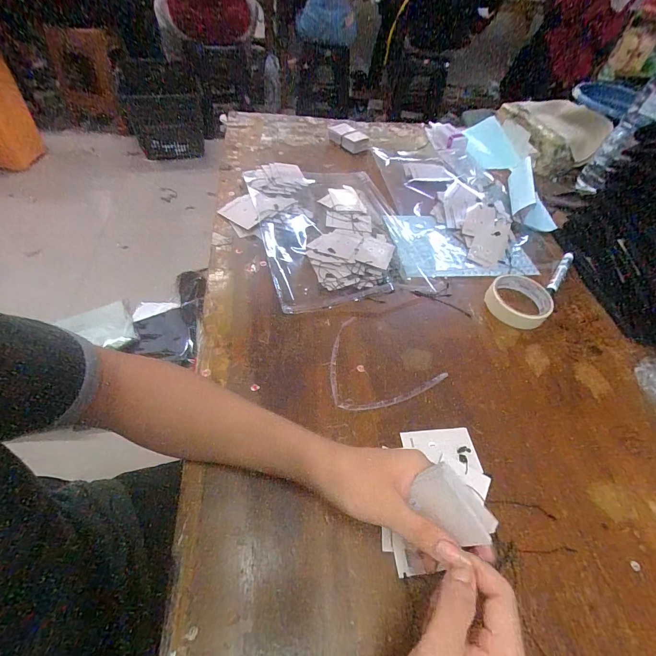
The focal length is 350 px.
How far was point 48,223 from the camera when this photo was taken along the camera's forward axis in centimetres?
162.6

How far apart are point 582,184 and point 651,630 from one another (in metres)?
0.76

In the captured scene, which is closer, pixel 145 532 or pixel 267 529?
pixel 267 529

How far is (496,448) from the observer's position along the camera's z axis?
385 mm

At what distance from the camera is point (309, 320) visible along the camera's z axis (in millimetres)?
464

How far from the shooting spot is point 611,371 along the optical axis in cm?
46.3

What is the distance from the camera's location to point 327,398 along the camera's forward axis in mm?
397

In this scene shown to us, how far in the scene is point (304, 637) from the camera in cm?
27.3

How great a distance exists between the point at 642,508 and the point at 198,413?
18.00 inches

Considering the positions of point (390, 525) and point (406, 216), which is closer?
point (390, 525)

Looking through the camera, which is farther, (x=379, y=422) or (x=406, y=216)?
(x=406, y=216)

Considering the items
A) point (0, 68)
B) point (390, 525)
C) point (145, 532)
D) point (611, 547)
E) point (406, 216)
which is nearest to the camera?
point (390, 525)

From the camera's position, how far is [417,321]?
19.23 inches

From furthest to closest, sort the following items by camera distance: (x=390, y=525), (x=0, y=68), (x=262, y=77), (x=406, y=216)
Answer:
(x=262, y=77) → (x=0, y=68) → (x=406, y=216) → (x=390, y=525)

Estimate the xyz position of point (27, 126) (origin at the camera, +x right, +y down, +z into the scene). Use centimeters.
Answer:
(-149.6, -100.4, 172.7)

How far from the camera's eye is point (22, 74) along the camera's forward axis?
190.5 centimetres

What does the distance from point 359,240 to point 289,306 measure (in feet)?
0.56

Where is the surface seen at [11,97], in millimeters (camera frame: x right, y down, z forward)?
(-1494, -1089, 1637)

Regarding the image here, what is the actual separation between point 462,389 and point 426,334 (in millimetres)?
87

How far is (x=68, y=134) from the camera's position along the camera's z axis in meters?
1.96

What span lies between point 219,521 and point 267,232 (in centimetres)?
40.1

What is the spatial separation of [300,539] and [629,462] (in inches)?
14.58

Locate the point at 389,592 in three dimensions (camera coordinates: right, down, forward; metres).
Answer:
(0.052, 0.226, 0.297)
